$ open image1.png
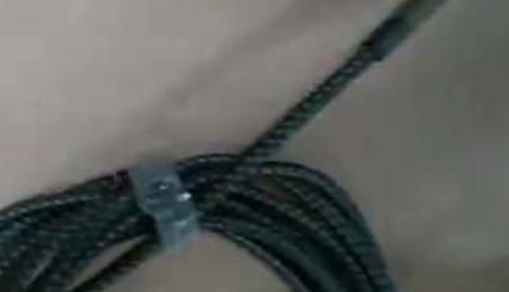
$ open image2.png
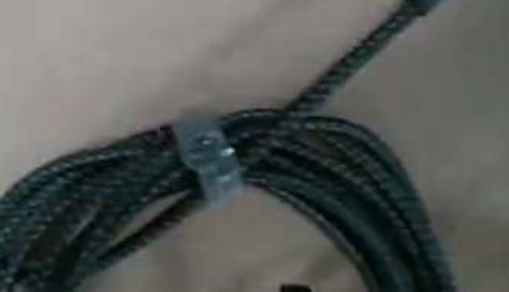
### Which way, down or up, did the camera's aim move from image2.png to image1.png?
Up.

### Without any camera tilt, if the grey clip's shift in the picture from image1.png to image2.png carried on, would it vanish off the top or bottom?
Top.

